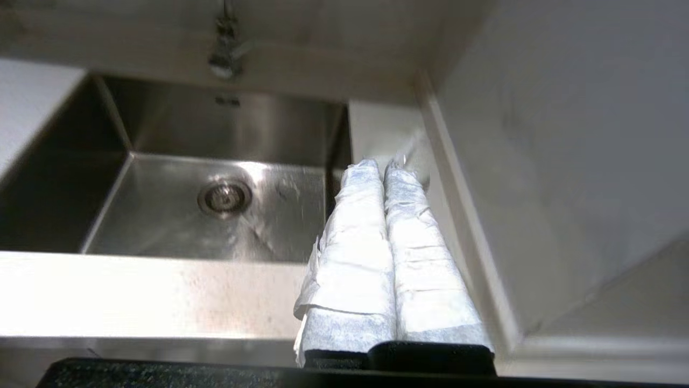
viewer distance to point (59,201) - 0.610 metres.
